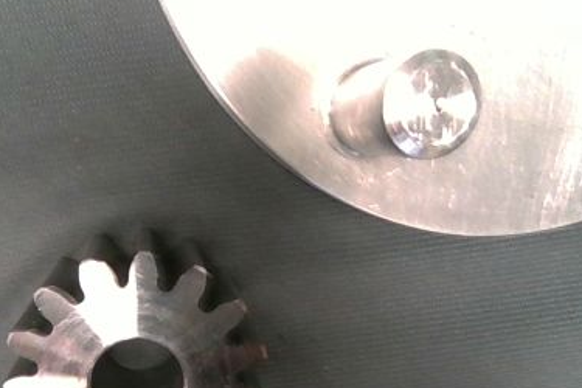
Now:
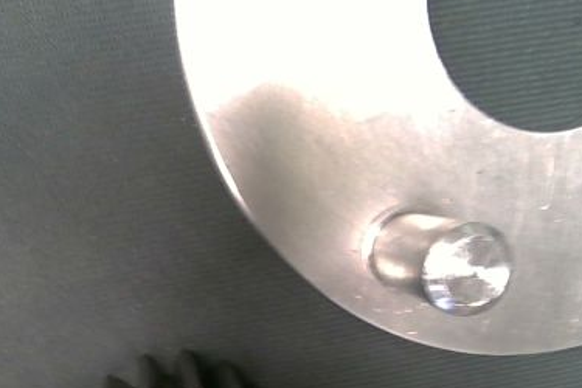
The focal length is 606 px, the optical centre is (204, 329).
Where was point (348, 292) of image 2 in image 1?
[307, 158]
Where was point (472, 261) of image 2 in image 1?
[433, 91]
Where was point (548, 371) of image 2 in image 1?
[518, 261]
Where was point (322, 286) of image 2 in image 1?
[277, 148]
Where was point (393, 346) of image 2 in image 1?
[355, 226]
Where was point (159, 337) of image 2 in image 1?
[101, 205]
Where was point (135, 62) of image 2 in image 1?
out of view
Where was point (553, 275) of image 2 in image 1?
[527, 148]
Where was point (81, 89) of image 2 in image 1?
out of view
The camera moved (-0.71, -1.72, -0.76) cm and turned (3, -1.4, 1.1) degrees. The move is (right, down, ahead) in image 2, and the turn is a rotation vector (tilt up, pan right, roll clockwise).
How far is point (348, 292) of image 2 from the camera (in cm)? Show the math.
In image 1: (307, 158)
Lens distortion: small
Corrected for the turn = (307, 158) rotated by (-3, 1.4, -1.1) degrees = (318, 189)
Disparity in y = 189 - 292 = -103 px
Pixels from centre = 189 - 329 = -140 px
Depth = (focal length · move down - pixels from centre · move ahead) / disparity = (606 · (-1.72) - (-140) · (-0.76)) / (-103) = (-1042.32 - 106.4) / (-103) = -1148.72 / (-103) = 11.2 cm
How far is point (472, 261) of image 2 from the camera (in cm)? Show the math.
In image 1: (433, 91)
Lens distortion: small
Corrected for the turn = (433, 91) rotated by (-3, 1.4, -1.1) degrees = (441, 120)
Disparity in y = 120 - 261 = -141 px
Pixels from centre = 120 - 329 = -209 px
Depth = (focal length · move down - pixels from centre · move ahead) / disparity = (606 · (-1.72) - (-209) · (-0.76)) / (-141) = (-1042.32 - 158.84) / (-141) = -1201.16 / (-141) = 8.5 cm
